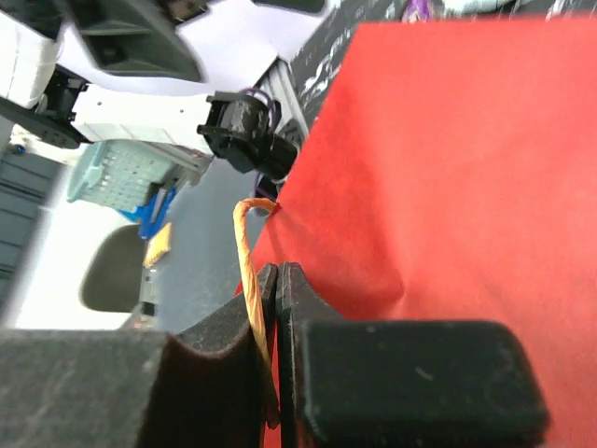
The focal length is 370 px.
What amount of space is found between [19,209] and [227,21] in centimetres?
152.0

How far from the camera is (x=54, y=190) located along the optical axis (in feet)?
5.366

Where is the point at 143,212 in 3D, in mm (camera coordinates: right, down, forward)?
(-403, -39, 944)

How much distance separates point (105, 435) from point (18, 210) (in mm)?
2038

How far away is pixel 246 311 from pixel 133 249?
123.2 centimetres

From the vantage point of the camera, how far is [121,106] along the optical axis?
477mm

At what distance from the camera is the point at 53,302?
54.59 inches

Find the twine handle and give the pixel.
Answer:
(246,270)

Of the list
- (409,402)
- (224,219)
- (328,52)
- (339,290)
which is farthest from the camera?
(224,219)

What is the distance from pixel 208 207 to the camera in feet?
2.468

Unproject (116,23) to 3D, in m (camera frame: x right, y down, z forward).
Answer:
(-0.099, -0.110, 0.195)

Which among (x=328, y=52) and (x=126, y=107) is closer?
(x=126, y=107)

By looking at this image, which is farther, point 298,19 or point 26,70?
point 298,19

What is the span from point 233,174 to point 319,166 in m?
0.553

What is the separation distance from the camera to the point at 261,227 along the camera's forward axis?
0.564m

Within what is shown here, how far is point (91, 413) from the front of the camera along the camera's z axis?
27mm

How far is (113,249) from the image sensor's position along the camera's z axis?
3.943ft

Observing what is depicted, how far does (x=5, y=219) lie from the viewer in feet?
5.305
